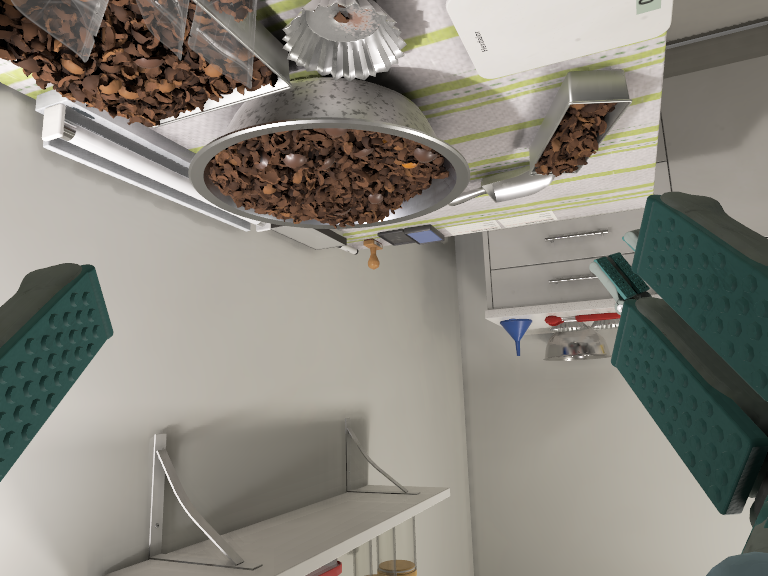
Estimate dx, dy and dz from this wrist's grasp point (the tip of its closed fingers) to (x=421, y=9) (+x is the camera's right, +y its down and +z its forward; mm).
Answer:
(45, -306, 486)

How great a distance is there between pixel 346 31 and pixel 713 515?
224.4cm

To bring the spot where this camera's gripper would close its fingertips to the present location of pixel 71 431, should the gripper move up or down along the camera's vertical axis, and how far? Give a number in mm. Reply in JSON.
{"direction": "down", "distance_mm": 198}

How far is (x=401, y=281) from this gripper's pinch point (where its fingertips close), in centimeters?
186.5

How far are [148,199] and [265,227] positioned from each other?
0.250 meters

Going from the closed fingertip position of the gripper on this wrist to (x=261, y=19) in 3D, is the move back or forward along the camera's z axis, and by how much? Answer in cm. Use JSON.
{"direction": "forward", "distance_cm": 49.4}

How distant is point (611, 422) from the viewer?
229.1cm

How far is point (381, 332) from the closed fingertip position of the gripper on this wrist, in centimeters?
166.1

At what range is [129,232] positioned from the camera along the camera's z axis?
2.976 ft

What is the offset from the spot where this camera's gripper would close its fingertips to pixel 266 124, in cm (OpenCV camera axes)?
(-13.4, -19.1, 52.5)

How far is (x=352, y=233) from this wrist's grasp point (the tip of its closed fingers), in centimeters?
130.4

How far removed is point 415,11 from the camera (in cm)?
61.9

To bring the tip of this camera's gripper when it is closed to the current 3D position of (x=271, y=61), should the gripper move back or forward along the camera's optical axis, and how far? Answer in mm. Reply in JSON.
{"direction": "forward", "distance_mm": 505}

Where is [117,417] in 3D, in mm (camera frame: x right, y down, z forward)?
(-402, 195, 848)

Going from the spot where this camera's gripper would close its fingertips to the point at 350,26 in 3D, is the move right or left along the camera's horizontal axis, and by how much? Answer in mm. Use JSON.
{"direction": "left", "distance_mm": 35}

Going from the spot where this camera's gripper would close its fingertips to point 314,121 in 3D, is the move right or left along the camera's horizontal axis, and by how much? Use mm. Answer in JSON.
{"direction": "left", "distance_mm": 77}

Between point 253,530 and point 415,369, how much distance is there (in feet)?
3.460

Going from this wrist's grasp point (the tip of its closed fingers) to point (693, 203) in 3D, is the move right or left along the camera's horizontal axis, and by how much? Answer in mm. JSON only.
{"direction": "right", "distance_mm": 65}

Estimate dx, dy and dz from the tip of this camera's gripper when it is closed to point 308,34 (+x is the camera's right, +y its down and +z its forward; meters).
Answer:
(-0.083, -0.291, 0.512)

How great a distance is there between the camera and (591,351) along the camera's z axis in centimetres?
210.8
